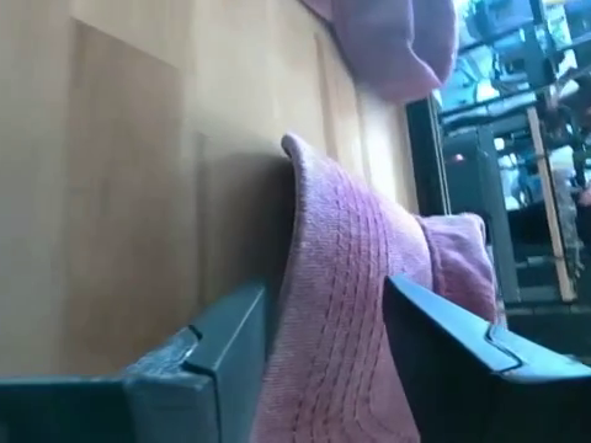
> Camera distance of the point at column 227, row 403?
The camera is 6.4 centimeters from the point at column 227, row 403.
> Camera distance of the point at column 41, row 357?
The camera is 9.1 centimeters from the point at column 41, row 357.
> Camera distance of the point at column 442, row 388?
The camera is 7.4 centimeters from the point at column 442, row 388.
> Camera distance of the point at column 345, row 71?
The camera is 26.4 centimeters from the point at column 345, row 71.
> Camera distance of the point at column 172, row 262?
The camera is 12.7 centimeters from the point at column 172, row 262.
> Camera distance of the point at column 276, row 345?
The camera is 11.3 centimeters from the point at column 276, row 345.
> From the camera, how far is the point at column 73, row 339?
That's 9.8 centimeters.
